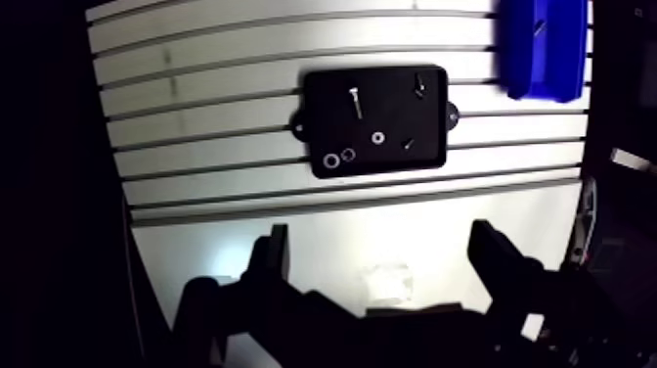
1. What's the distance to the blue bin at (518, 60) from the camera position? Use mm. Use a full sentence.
Looking through the camera, the blue bin at (518, 60) is about 449 millimeters away.
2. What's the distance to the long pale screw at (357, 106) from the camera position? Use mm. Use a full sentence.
Looking through the camera, the long pale screw at (357, 106) is about 498 millimeters away.
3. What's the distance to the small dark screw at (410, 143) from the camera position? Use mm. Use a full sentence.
Looking through the camera, the small dark screw at (410, 143) is about 527 millimeters away.
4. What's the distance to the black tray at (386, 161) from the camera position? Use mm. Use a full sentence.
Looking through the camera, the black tray at (386, 161) is about 540 millimeters away.
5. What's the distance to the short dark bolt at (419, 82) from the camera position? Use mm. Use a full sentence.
Looking through the camera, the short dark bolt at (419, 82) is about 492 millimeters away.
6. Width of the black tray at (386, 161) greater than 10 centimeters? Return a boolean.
true
